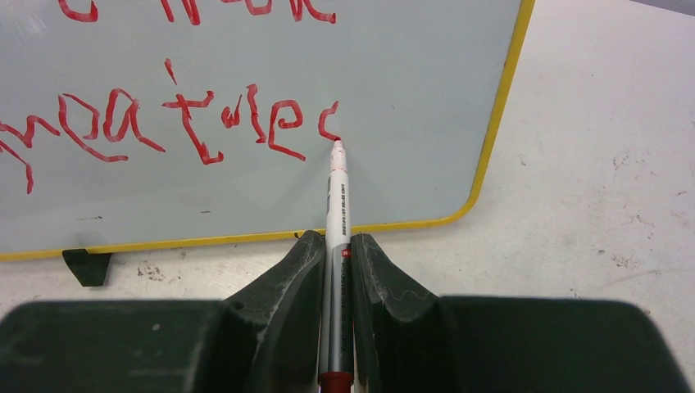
From the lens, the spot at pixel (194,177) is about 20.4 centimeters away.
Measured point to point, the spot at pixel (134,310) and the spot at pixel (429,32) are 16.7 centimeters apart.
The spot at pixel (660,25) has a depth from the camera of 38.6 centimeters.
The spot at pixel (329,146) lies at a distance from the spot at pixel (372,126) of about 2.6 centimeters.
As the crow flies, the spot at pixel (194,177) to the spot at pixel (139,174) is 3.0 centimeters.
When the spot at pixel (429,32) and the spot at pixel (139,174) are compared by distance to the camera, the closer is the spot at pixel (429,32).
